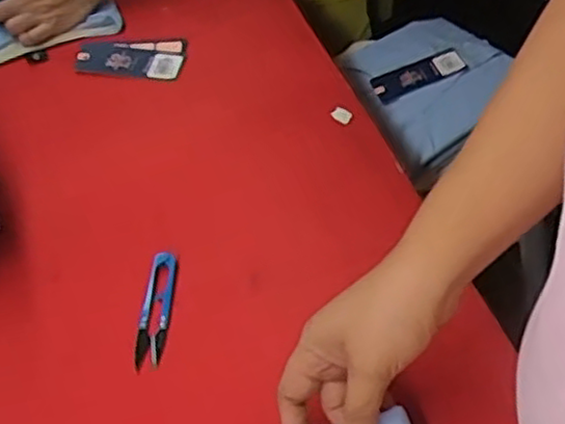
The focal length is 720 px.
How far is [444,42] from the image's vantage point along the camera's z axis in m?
0.950

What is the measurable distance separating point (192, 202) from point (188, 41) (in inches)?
8.83

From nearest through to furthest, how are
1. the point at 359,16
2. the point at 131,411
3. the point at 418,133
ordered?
the point at 131,411 < the point at 418,133 < the point at 359,16

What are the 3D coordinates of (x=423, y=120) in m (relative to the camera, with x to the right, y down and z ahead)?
(0.175, -0.114, 0.890)

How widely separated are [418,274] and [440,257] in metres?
0.017

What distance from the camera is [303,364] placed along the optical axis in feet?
1.550

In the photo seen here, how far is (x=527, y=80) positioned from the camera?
1.392ft

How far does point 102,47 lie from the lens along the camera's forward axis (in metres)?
0.807

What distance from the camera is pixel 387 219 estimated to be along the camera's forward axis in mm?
637

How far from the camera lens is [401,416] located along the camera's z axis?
0.465 m

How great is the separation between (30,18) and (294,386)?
56.6 centimetres

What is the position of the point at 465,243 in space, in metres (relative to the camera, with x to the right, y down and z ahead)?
(0.110, 0.019, 0.431)

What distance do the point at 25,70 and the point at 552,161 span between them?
603mm

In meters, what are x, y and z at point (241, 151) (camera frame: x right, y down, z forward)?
(-0.039, -0.058, 0.692)

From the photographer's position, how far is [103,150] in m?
0.698

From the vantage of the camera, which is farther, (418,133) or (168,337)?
(418,133)

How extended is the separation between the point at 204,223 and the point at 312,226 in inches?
3.80

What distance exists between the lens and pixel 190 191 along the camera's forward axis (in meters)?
0.664

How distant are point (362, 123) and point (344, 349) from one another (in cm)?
31.3

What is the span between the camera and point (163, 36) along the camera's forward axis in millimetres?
809

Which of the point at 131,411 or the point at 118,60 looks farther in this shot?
the point at 118,60

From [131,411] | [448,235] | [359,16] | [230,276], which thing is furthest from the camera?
[359,16]

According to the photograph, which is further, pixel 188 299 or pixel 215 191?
pixel 215 191
